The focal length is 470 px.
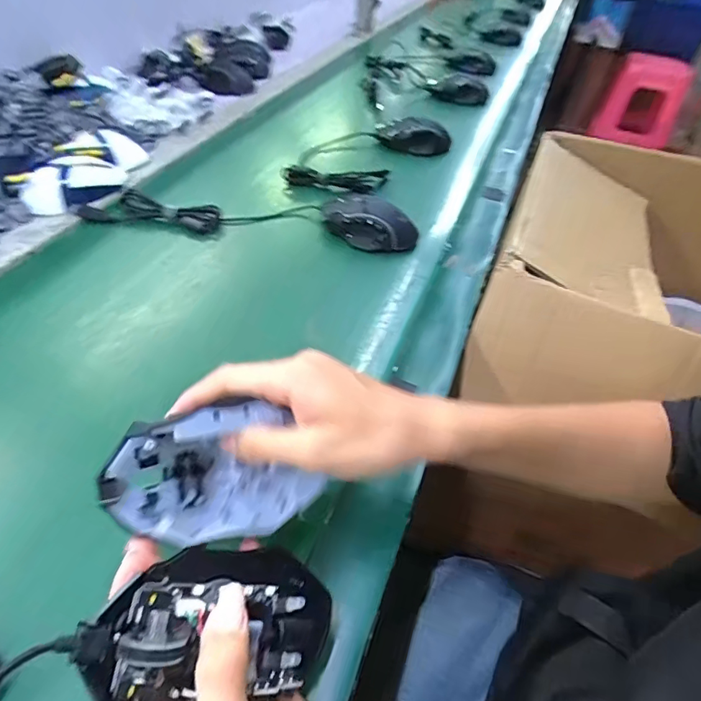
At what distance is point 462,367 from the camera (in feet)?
1.47

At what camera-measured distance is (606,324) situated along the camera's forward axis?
42.2cm

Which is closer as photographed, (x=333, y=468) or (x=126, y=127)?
(x=333, y=468)

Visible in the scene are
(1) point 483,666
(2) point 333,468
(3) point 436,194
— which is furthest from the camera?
(3) point 436,194

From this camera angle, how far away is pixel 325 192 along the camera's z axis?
2.071 ft

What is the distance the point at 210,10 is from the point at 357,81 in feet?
1.70

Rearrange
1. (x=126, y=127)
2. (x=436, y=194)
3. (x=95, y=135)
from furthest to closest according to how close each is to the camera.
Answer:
(x=436, y=194), (x=126, y=127), (x=95, y=135)

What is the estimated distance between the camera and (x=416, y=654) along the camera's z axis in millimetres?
433

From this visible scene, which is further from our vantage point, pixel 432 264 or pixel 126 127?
pixel 126 127

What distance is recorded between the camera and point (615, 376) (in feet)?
1.42

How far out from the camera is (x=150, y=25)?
3.899ft

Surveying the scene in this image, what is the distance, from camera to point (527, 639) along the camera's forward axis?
39.7 cm

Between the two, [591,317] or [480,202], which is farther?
[480,202]

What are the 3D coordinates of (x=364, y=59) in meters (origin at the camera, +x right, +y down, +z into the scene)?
(0.028, -0.573, 0.932)

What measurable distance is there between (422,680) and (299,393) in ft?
1.02

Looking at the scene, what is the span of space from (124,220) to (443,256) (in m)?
0.37

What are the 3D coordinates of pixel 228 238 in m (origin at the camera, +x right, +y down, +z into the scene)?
(-0.143, -0.131, 0.553)

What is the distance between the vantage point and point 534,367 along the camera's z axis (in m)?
0.44

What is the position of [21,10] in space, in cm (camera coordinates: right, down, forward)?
(-82.3, -85.0, 118.3)

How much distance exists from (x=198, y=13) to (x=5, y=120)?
2.616ft

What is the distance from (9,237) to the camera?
1.641 ft

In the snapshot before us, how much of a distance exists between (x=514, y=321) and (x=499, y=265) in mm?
55

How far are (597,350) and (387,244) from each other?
0.791 feet
